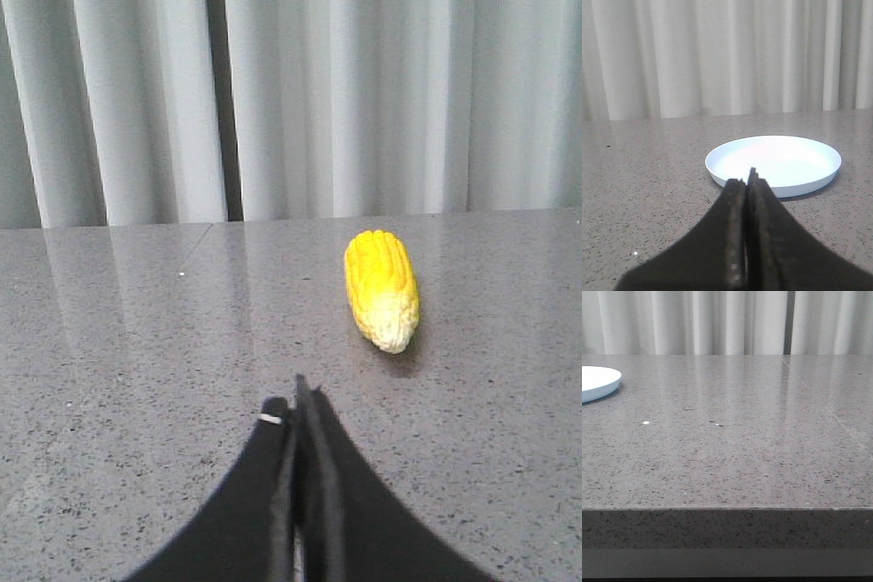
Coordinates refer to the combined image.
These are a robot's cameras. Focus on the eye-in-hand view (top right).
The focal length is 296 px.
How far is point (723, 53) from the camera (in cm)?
73.0
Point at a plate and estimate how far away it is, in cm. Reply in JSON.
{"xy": [773, 165], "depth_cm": 43.6}
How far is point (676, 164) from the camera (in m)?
0.459
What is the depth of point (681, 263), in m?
0.063
